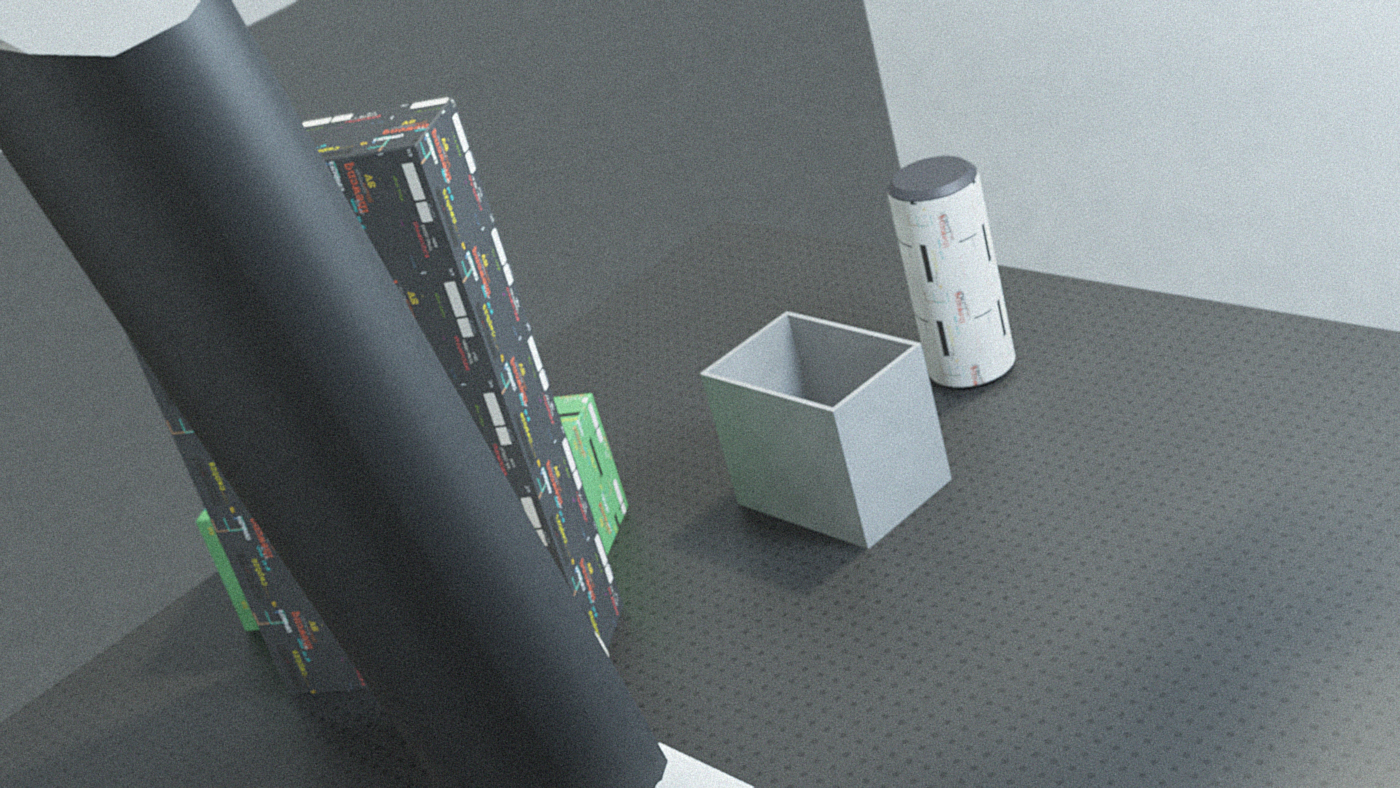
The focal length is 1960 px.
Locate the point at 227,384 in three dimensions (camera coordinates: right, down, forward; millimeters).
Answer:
(-133, -3, 549)

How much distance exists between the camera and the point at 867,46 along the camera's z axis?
14.460ft

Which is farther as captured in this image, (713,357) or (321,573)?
(713,357)

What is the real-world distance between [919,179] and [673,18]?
388.8cm

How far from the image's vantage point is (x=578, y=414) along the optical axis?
1101mm

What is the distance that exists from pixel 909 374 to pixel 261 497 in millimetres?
534

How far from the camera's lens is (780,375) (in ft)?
3.704

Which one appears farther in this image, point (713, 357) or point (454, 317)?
point (713, 357)

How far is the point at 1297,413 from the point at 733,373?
1.016ft

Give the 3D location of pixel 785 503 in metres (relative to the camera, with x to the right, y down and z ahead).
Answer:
(0.048, 0.061, 1.094)

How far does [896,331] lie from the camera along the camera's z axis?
4.130 ft

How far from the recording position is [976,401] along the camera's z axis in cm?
116.1

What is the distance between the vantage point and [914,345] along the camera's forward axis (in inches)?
41.51

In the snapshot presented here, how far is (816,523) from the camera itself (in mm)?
1082

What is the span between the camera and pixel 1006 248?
1603 millimetres

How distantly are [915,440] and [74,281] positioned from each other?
12.031 ft

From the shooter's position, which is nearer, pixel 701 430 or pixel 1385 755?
pixel 1385 755
